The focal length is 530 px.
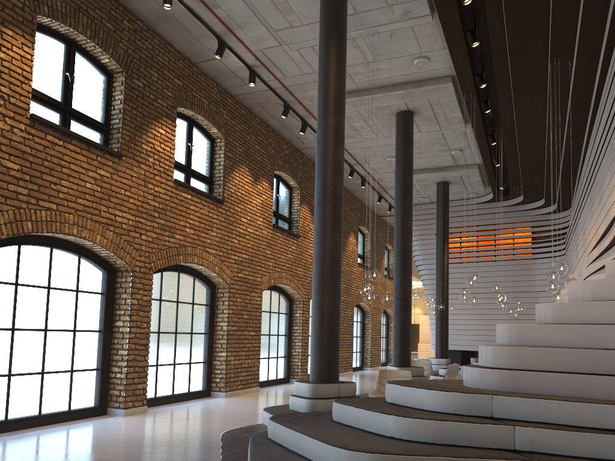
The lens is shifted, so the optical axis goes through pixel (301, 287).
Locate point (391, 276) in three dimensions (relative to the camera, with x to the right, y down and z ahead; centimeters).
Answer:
(404, -51, 2364)

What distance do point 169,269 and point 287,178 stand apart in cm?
524

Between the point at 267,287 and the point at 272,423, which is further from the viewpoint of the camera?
the point at 267,287

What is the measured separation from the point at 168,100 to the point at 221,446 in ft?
19.4

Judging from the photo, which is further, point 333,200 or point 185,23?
point 185,23

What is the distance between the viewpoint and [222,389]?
10.5 m

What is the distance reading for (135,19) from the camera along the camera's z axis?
8188 mm

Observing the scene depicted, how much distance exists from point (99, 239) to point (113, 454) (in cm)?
324

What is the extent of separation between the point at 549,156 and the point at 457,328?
768 centimetres

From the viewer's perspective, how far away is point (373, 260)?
811 inches

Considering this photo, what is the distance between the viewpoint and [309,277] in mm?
14590

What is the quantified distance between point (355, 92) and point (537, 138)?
14.3ft

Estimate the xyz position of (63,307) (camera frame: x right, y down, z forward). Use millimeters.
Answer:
(-3299, 276, 7360)

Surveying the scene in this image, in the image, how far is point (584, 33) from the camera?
7059 millimetres

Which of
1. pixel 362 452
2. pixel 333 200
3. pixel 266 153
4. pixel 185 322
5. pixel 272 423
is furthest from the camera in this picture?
pixel 266 153

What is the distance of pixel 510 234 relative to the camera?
19074 mm

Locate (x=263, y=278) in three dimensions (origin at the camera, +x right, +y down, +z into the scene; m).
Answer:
(-0.86, -0.20, 12.05)

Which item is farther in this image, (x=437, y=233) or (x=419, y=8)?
(x=437, y=233)

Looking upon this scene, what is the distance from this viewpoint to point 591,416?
138 inches

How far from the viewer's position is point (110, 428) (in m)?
6.89

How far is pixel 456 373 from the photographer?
1127 cm

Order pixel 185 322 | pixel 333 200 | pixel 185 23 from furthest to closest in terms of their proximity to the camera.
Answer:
pixel 185 322
pixel 185 23
pixel 333 200

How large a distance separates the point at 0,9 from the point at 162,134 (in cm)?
301
